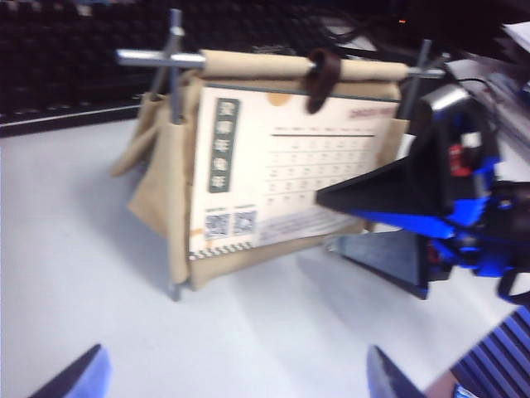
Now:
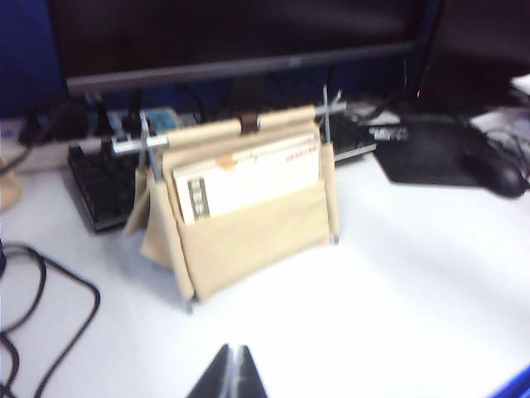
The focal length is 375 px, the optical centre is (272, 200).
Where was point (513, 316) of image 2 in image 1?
[469, 287]
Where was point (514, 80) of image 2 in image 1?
[505, 27]
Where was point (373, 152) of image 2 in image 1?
hidden
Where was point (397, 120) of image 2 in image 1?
[374, 48]
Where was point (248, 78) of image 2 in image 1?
out of view
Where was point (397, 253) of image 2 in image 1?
hidden
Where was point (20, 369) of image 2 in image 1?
out of view
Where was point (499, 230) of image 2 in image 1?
hidden
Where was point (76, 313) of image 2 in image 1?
out of view
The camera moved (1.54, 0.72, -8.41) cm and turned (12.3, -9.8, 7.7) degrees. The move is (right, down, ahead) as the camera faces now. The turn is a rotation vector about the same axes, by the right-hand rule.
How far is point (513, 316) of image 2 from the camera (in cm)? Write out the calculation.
Same point in image 1: (469, 287)
Lens distortion: small
Without the rotation = (469, 287) rotated by (-12.3, 9.8, -7.7) degrees = (598, 356)
Shift in x = 598 - 513 = 85 px
Pixels from centre = 598 - 272 = 326 px
Depth = (focal length * move right - pixels from centre * move ahead) / shift = (375 * 1.54 - 326 * (-8.41)) / 85 = (577.5 - (-2741.66)) / 85 = 3319.16 / 85 = 39.0 cm
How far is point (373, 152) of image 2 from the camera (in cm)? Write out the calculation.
Same point in image 1: hidden, so can't triangulate
Depth by eye ≈ 64.8 cm
